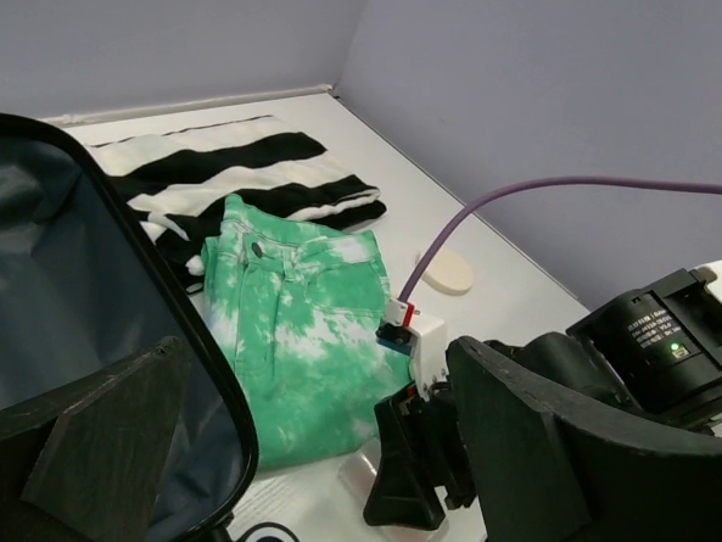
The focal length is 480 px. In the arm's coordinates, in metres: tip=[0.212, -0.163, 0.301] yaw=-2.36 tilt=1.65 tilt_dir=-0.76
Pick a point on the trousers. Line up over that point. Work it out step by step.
Trousers: at (296, 342)
Going straight down, the gripper lands at: (222, 527)
Error right in the image ~ 0.056 m
Error up in the image ~ 0.205 m
Image right, in the arm's axes = (cos(yaw), sin(yaw)) = (cos(-2.36), sin(-2.36)) = (-0.710, -0.704)
Image up, in the arm's axes = (-sin(yaw), cos(yaw)) = (0.704, -0.710)
Move = error right * image right + error up * image up = 0.056 * (-0.710, -0.704) + 0.205 * (0.704, -0.710) = (0.105, -0.185) m
Target = tip + move = (0.212, -0.163) + (0.105, -0.185) = (0.317, -0.348) m
Length of the move = sqrt(0.105**2 + (-0.185)**2) = 0.213 m
Lined up already (within 0.02 m)? 0.213 >= 0.02, so no
